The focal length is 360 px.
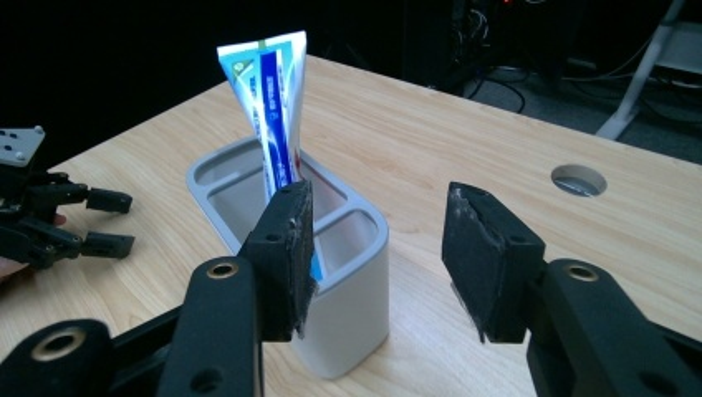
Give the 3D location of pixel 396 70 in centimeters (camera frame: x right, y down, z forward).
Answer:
(21.2, -58.9, 165.3)

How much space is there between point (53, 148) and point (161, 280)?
0.45 m

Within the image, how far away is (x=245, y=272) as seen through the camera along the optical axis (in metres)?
0.07

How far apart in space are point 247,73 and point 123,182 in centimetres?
30.8

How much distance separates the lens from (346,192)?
218 millimetres

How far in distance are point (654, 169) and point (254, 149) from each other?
0.39 metres

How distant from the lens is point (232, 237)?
200 millimetres

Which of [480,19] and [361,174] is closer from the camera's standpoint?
[361,174]

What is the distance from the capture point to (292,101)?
21.9 centimetres

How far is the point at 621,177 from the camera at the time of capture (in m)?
0.36

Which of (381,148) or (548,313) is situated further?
(381,148)

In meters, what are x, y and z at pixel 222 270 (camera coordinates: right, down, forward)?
(-0.025, 0.014, 0.071)

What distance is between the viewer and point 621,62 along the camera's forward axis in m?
1.61

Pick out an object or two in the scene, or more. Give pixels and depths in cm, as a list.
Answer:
- holder [348, 282]: 17.8 cm

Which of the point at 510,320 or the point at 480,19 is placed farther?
the point at 480,19

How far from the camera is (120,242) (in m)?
0.33

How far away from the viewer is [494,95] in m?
1.68

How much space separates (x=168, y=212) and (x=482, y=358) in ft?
1.11
